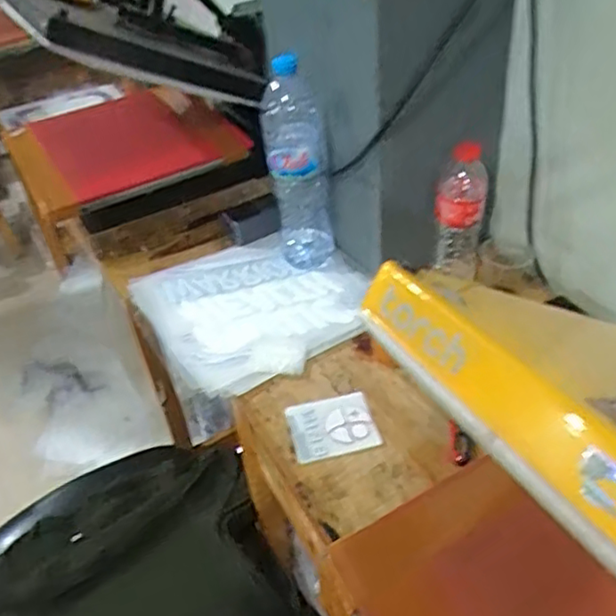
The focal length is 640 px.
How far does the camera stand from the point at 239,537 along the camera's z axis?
1.025 metres

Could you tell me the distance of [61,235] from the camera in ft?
7.145

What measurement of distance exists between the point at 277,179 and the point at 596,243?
1.506 feet

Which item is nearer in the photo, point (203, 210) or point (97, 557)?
point (97, 557)

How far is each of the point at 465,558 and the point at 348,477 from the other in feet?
0.837

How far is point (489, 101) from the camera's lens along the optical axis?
2.927 feet

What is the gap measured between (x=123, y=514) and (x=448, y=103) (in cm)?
81.7

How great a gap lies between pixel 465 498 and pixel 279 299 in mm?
524

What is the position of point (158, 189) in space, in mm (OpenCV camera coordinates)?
(-262, -209, 1116)

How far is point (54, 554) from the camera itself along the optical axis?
1.010 metres

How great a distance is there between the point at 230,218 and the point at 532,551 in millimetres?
805

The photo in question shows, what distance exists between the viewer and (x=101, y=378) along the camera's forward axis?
200.4cm

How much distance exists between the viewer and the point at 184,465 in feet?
3.622

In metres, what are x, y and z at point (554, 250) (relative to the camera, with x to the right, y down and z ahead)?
(0.362, -0.084, 0.934)

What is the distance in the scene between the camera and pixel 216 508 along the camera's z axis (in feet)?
3.462

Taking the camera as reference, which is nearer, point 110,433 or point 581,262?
point 581,262

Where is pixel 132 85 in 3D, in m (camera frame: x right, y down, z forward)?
(-0.347, -0.439, 1.254)

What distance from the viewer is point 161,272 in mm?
1042

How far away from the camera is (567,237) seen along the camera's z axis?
0.912 meters

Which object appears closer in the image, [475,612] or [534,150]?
[475,612]

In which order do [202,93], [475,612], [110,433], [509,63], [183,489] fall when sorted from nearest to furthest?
1. [475,612]
2. [509,63]
3. [183,489]
4. [202,93]
5. [110,433]

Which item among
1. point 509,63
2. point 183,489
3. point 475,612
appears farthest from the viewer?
point 183,489

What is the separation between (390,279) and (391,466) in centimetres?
42.7
